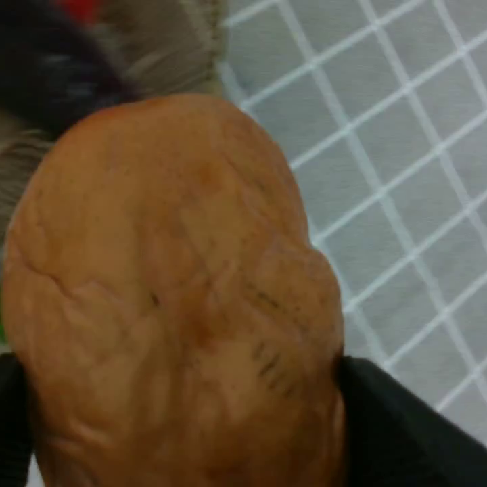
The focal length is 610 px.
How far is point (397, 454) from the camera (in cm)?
8.8
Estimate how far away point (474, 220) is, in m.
0.352
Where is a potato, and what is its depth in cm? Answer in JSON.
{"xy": [168, 297], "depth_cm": 9.3}
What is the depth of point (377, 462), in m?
0.095
